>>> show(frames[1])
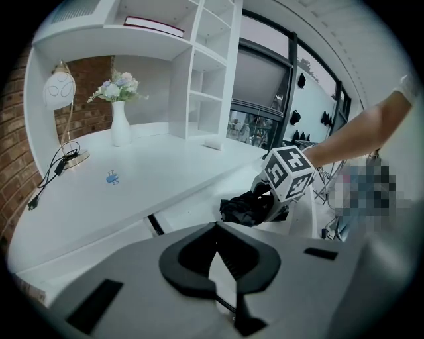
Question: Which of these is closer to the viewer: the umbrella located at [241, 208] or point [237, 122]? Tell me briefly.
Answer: Closer: the umbrella located at [241, 208]

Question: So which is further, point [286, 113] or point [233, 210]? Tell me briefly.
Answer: Point [286, 113] is deeper.

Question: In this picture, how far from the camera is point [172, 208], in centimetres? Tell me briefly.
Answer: About 27.1 cm from the camera.

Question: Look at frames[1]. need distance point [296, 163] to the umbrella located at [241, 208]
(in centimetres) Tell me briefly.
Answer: 15.1 cm

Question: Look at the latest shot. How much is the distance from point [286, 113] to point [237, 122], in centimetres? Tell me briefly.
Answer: It's about 72.7 cm.

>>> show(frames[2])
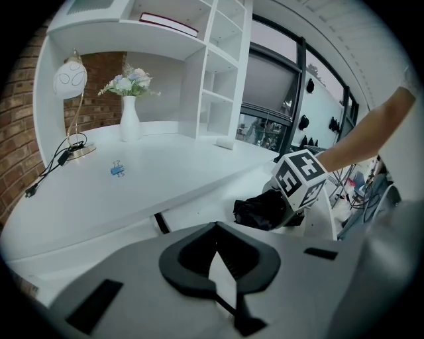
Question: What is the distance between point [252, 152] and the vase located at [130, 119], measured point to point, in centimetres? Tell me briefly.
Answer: Approximately 55.4 cm.

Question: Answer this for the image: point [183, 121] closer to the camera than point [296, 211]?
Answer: nope

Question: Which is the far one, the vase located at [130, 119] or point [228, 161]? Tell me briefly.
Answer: My answer is the vase located at [130, 119].

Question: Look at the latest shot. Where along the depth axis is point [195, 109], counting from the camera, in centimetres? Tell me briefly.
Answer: Around 45.9 cm.

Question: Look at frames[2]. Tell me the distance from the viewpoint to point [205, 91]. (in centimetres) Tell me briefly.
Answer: 41.8 cm from the camera.

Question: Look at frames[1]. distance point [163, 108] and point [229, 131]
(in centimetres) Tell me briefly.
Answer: About 96.5 cm apart.

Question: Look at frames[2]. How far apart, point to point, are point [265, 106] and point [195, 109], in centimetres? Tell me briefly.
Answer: That's roughly 115.4 cm.

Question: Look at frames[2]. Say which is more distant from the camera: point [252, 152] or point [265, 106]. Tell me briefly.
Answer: Point [265, 106], I'd say.

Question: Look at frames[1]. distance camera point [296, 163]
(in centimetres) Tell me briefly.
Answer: Approximately 14.3 cm.

